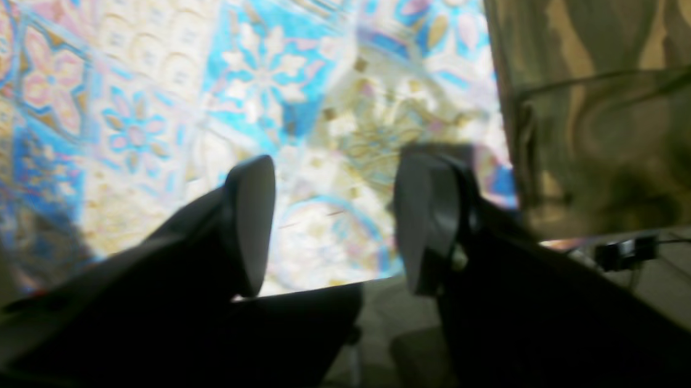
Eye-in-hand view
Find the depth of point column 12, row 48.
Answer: 0.294 m
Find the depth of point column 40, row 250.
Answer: 0.368 m
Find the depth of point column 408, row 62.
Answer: 0.193 m
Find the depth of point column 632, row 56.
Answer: 0.155 m
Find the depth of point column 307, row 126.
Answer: 0.225 m
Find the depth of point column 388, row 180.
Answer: 0.218 m
